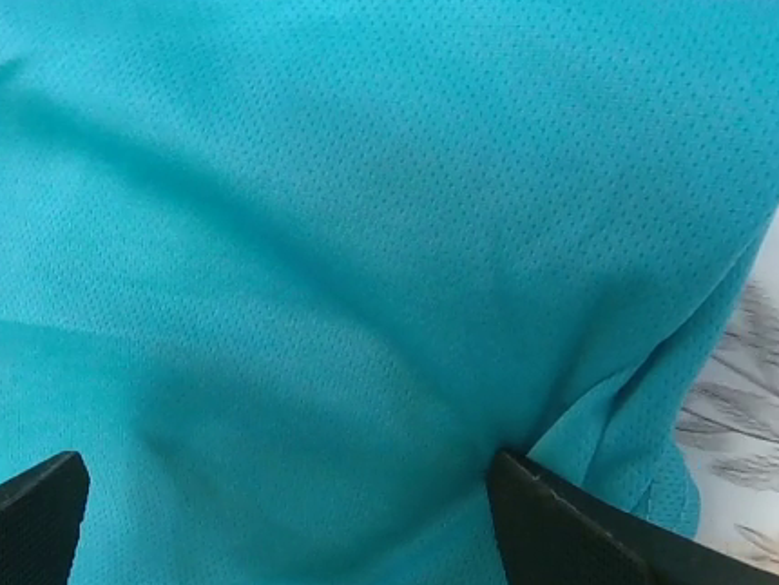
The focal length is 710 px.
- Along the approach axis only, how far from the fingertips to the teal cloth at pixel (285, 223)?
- Around 2.8 centimeters forward.
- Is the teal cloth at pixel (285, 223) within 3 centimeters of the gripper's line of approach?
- no
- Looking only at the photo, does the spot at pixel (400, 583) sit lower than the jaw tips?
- Yes.
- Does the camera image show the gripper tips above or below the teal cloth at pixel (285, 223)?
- The gripper tips appear below the teal cloth at pixel (285, 223) in the camera image.
